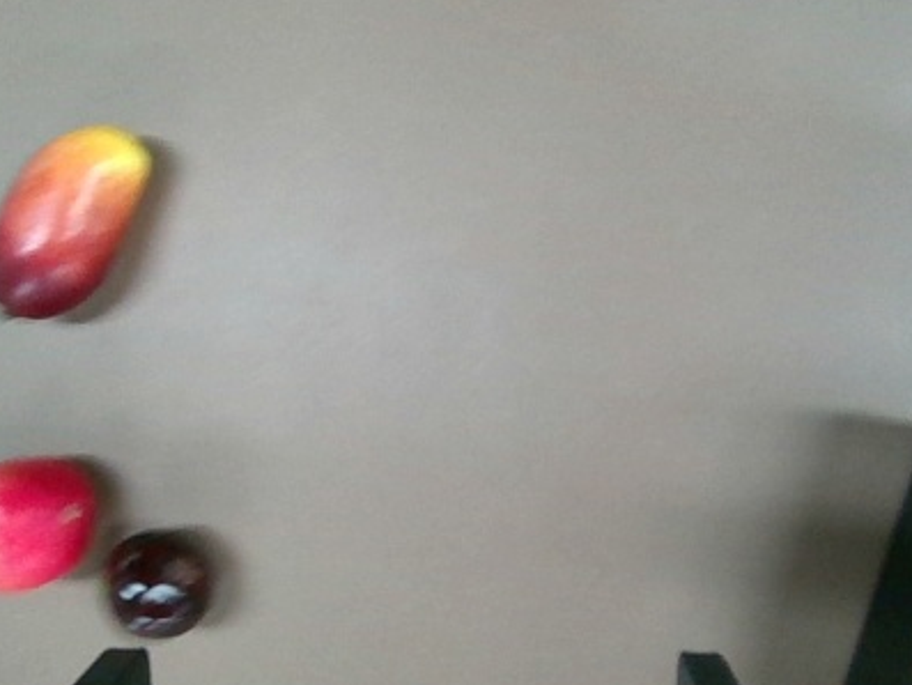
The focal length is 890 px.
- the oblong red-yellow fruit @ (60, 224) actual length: 4.4 inches
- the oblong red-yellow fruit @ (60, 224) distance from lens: 18.8 inches
